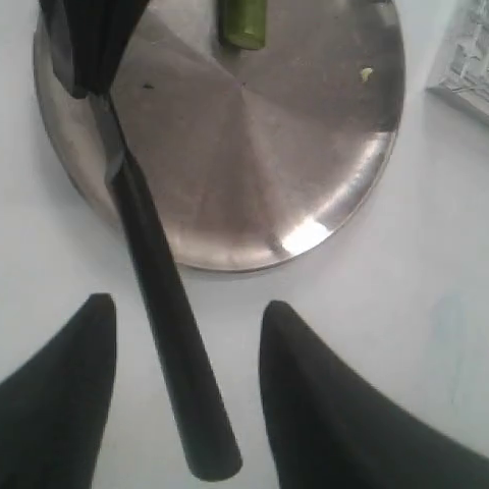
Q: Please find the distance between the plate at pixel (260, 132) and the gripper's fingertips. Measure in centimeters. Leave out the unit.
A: 23.8
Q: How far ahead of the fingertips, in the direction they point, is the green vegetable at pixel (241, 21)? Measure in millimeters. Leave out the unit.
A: 228
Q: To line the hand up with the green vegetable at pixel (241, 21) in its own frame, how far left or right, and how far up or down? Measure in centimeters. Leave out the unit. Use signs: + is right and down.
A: [3.0, -7.9]
